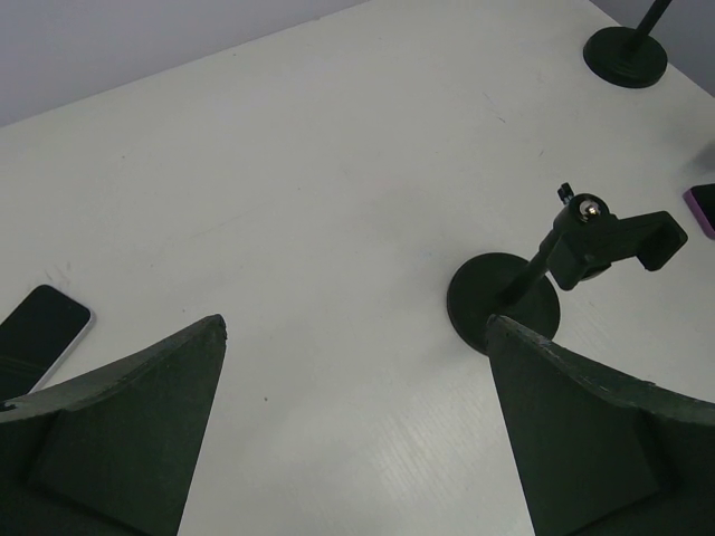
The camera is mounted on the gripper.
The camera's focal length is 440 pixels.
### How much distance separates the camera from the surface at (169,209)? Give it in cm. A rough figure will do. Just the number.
47

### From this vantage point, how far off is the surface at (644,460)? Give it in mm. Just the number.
67

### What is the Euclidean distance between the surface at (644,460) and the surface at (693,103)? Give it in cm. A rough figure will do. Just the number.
71

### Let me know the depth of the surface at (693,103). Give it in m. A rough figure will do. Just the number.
0.59

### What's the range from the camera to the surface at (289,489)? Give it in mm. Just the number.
362

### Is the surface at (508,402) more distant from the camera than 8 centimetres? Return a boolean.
true

